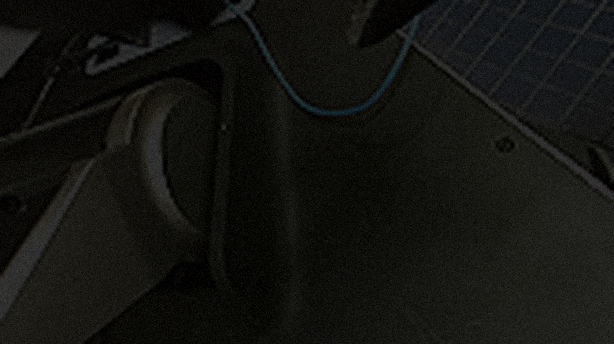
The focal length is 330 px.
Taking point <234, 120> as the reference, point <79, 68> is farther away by 14.6 centimeters.
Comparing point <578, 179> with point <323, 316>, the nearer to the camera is point <578, 179>.
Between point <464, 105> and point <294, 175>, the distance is 12.3 centimeters.
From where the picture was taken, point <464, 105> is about 20.9 centimeters away.
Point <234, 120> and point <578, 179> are 21.4 centimeters apart.
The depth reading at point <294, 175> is 24.2 centimeters.
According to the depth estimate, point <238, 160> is 23.0 centimeters from the camera.
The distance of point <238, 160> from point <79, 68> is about 29.3 centimeters.
